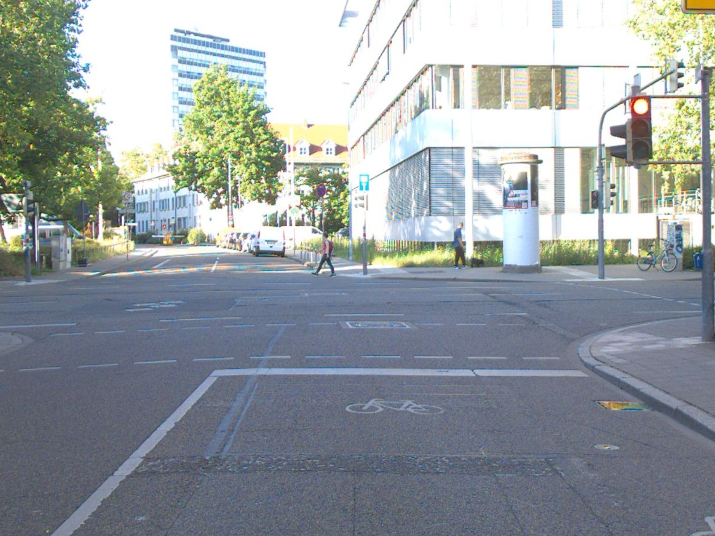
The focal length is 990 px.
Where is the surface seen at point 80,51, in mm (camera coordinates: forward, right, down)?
(39644, -10980, -8176)

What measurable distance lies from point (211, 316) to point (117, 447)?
1138 cm

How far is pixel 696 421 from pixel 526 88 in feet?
132

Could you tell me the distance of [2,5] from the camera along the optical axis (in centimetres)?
3233

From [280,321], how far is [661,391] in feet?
28.8

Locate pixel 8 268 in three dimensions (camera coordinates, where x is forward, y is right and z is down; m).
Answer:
(38.00, -13.10, 0.01)

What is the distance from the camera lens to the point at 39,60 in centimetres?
3333

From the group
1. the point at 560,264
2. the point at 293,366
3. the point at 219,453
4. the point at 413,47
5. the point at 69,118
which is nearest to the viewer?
the point at 219,453

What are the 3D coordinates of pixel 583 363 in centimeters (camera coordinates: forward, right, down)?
(1223, 280, 113)

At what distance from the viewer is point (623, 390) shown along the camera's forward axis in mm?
10516

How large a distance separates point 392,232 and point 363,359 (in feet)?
159

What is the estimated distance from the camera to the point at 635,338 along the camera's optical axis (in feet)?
46.8

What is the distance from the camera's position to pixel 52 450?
24.8 ft

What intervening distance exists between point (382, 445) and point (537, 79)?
47.5 m

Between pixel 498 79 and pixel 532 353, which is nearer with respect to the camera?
pixel 532 353

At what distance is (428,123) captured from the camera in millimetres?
46667

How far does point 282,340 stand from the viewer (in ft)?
47.6

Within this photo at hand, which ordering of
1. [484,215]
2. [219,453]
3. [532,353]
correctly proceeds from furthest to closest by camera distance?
[484,215]
[532,353]
[219,453]

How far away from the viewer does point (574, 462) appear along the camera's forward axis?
6.94 meters

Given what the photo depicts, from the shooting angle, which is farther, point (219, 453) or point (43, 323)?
point (43, 323)

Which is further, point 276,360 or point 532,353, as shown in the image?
point 532,353

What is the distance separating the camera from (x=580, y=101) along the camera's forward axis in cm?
4738

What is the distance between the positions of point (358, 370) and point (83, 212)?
137 feet
